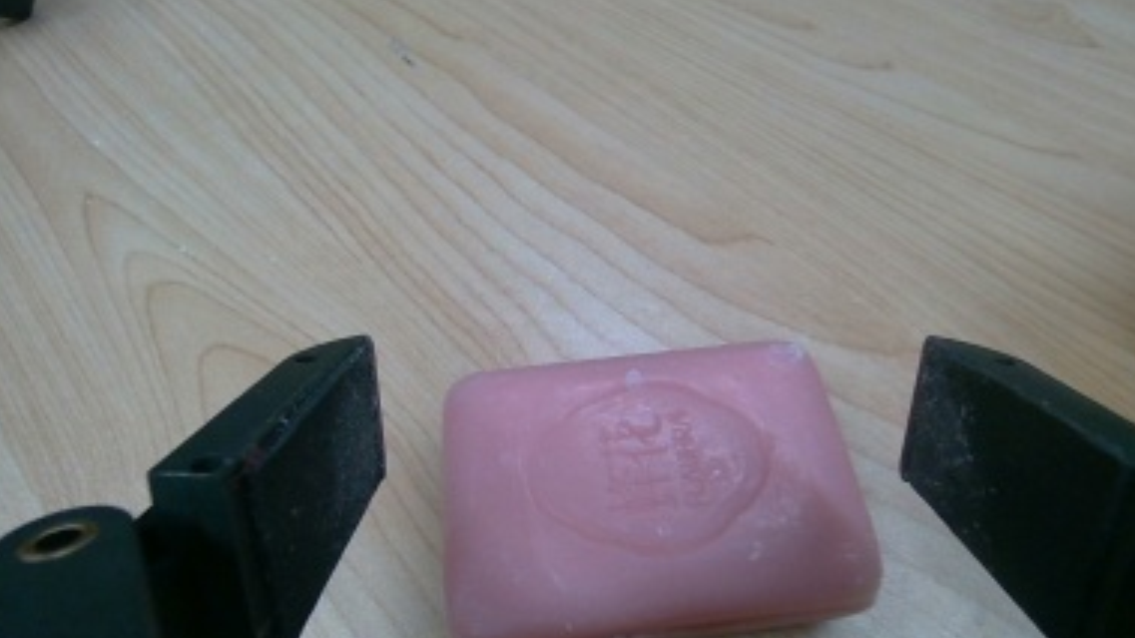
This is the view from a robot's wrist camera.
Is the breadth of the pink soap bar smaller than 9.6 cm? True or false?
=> True
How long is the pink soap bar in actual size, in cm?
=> 7.3 cm
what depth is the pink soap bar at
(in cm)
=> 11.3 cm
